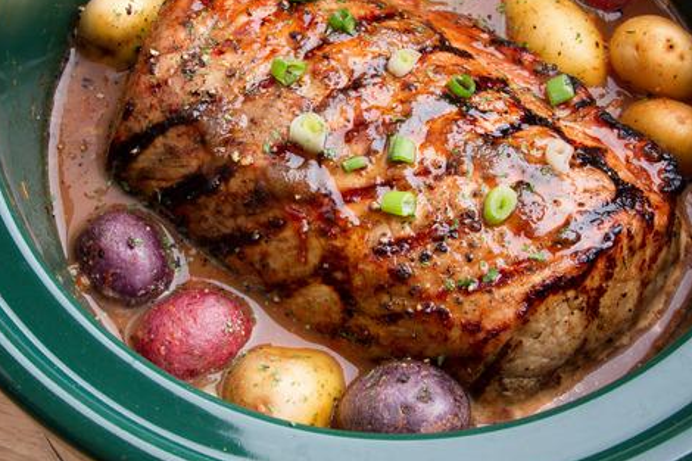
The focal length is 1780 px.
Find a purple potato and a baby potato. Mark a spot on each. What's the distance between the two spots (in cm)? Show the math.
Purple potato: at (404, 401), depth ≈ 58.9 cm
Baby potato: at (286, 383), depth ≈ 60.7 cm
Difference in the image plane ≈ 3.9 cm
Depth difference = 60.7 − 58.9 = 1.8 cm
Straight-line distance = √(difference in the image plane² + depth difference²) = √(3.9² + 1.8²) = 4.3 cm
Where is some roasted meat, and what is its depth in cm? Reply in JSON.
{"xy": [458, 161], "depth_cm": 61.0}
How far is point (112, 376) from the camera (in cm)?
51.7
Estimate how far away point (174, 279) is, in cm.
65.3
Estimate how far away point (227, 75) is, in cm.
63.3
